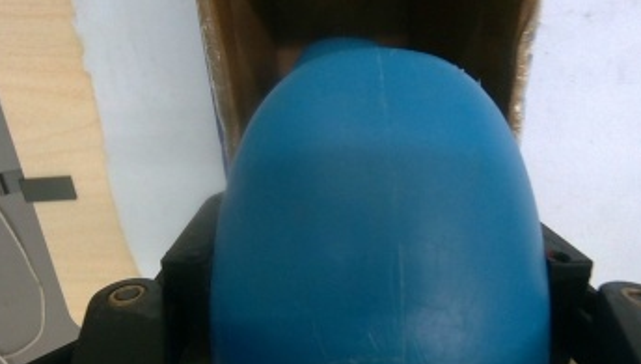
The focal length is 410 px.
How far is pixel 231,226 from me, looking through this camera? Roughly 2.9 inches from the viewpoint.
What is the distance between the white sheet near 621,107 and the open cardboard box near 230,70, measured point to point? That's roughly 11.6 inches.
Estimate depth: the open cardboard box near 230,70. It's roughly 5.4 inches from the lens.
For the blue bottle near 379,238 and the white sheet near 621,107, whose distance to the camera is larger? That would be the white sheet.
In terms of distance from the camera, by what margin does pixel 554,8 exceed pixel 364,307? By about 8.3 inches.
